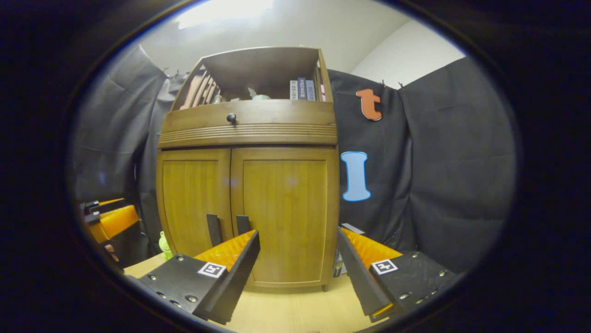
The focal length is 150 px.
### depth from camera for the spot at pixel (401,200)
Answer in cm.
Looks like 83.4 cm.

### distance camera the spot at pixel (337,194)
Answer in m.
That's 0.382 m.

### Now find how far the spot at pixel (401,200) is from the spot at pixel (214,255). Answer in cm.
Estimated: 111.0 cm.

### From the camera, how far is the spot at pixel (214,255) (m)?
0.089 m.

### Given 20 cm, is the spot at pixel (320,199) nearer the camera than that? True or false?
False

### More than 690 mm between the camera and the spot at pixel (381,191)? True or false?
True

